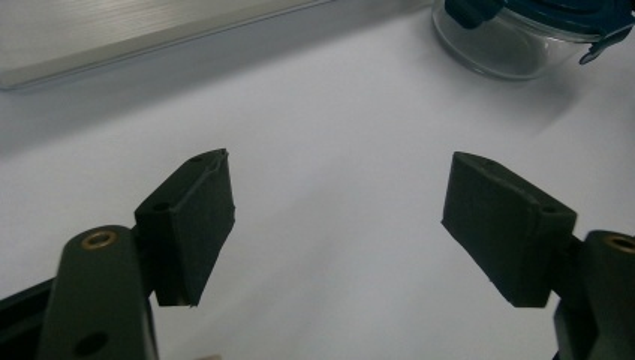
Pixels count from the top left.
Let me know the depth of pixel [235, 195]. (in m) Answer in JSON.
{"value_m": 0.184}
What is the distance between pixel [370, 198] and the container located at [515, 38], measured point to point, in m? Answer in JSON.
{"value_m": 0.254}
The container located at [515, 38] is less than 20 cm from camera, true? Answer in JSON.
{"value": false}
